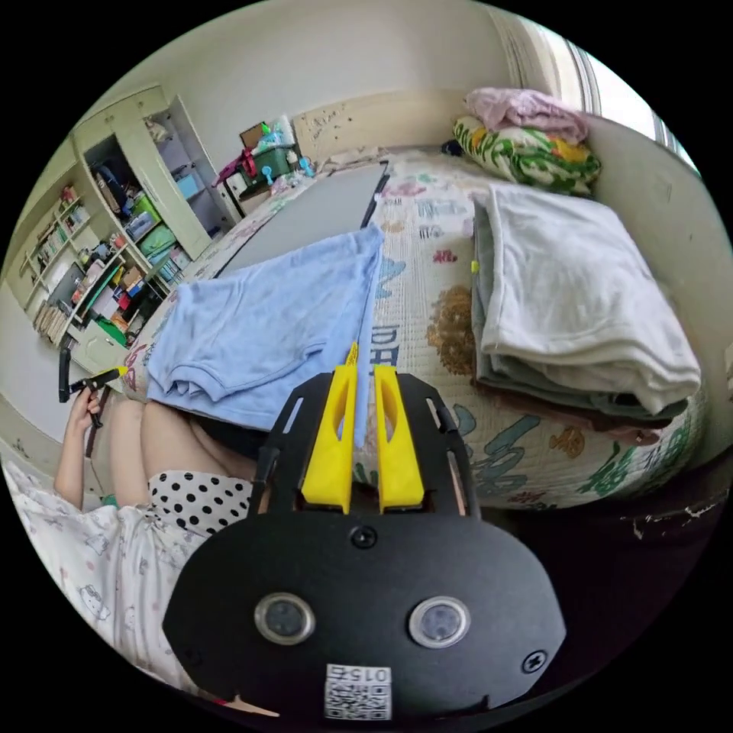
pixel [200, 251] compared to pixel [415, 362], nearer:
pixel [415, 362]
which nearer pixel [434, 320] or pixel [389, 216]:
pixel [434, 320]
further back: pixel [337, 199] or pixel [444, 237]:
pixel [337, 199]
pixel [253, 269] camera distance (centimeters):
54.2
